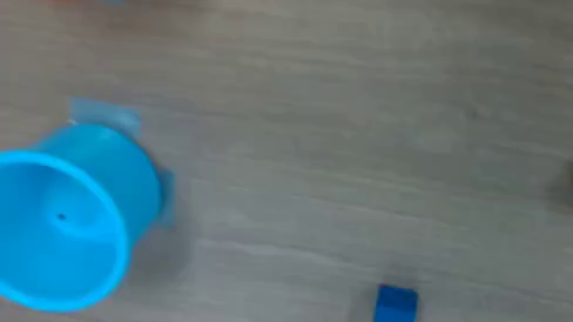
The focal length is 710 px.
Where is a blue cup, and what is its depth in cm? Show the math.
Position in the image: (66, 254)
Endpoints: (81, 125), (81, 308)
Apparent size = 308 - 125 = 183 px
True size: about 11.0 cm
Distance from the camera = focal length * true size / apparent size = 710 * 11.0 / 183 = 42.7 cm
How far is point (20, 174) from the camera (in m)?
0.439
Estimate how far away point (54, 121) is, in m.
0.455
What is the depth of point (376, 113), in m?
0.434
